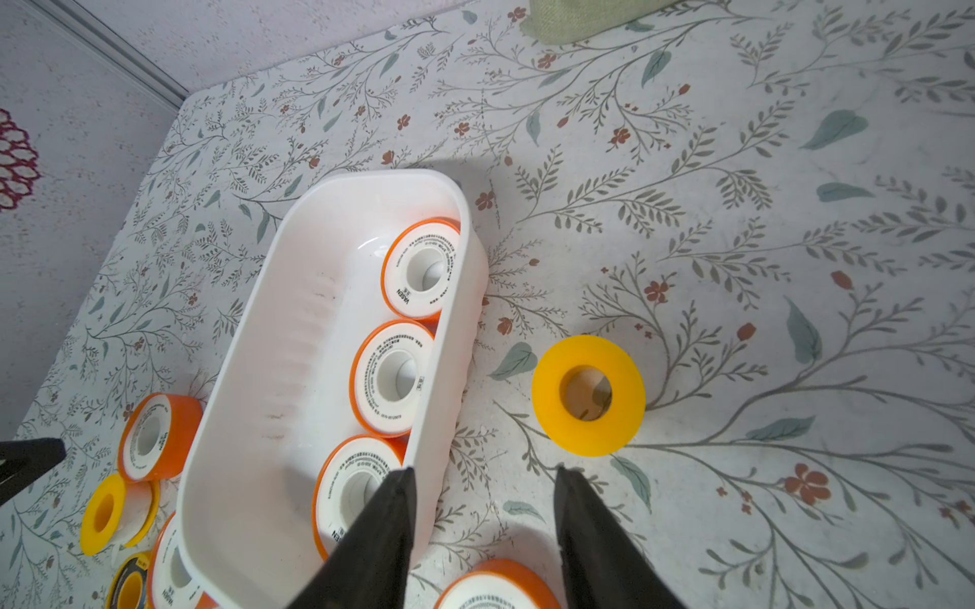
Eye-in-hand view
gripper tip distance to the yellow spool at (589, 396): 12.6 cm
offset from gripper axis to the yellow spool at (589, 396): right by 6.2 cm, down by 5.2 cm
